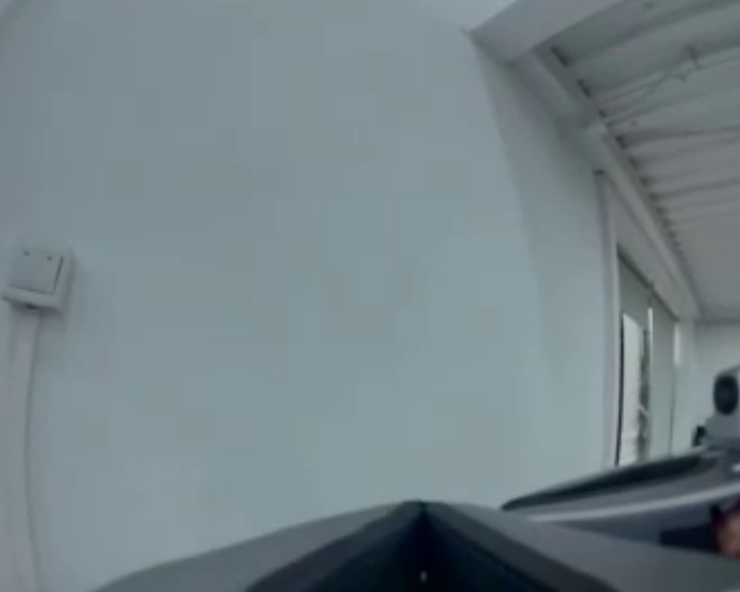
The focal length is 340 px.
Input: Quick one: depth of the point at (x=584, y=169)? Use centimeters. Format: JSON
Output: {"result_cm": 171.6}
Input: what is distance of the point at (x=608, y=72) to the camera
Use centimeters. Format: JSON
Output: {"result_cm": 141.6}
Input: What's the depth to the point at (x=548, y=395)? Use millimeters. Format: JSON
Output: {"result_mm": 1128}
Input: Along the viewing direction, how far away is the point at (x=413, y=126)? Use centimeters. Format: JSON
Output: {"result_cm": 87.5}
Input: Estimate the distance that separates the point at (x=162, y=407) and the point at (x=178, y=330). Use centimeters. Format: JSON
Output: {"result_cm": 12.0}
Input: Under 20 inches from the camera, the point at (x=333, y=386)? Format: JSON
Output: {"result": false}
